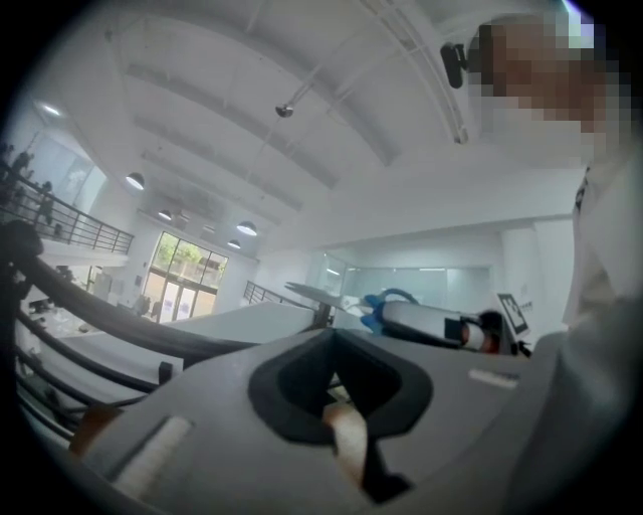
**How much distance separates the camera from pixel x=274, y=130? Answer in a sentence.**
Along the camera's viewing axis, pixel x=274, y=130 is 2.34 m out.

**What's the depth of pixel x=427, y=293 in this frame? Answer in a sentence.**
The camera is separated from pixel x=427, y=293 by 3.19 m.

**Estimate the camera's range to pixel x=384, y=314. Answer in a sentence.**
The camera sees pixel x=384, y=314 at a depth of 0.13 m.

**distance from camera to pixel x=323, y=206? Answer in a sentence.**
The estimated depth of pixel x=323, y=206 from the camera is 3.65 m.

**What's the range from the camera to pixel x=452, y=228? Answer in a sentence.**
From where the picture was taken, pixel x=452, y=228 is about 1.38 m away.

